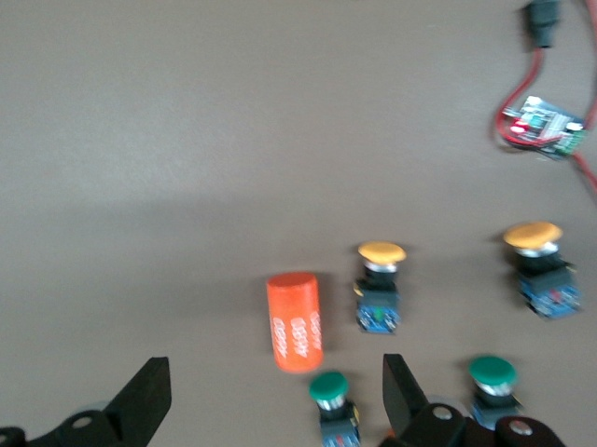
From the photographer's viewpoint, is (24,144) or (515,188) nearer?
(515,188)

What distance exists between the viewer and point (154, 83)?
332 millimetres

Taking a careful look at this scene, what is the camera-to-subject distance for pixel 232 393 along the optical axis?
0.383 m

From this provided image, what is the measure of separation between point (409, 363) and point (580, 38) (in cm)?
31.7

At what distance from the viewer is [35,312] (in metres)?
0.390

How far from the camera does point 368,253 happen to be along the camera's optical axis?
316mm

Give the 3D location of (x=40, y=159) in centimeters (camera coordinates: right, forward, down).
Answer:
(-26.0, 35.7, -6.8)

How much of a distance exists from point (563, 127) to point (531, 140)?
2.5 centimetres

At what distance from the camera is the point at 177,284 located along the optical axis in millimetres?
366

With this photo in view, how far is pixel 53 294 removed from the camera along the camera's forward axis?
0.384 m

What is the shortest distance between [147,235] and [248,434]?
0.240 metres

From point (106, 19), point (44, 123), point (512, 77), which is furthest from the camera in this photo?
point (44, 123)

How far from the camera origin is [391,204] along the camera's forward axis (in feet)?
1.081

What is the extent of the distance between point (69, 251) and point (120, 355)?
0.403 ft

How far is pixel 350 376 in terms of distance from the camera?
1.203 feet

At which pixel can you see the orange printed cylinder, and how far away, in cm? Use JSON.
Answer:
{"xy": [294, 321], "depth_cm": 31.9}

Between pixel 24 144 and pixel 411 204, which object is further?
pixel 24 144

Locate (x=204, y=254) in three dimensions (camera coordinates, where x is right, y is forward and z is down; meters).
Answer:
(-0.096, 0.358, 0.027)
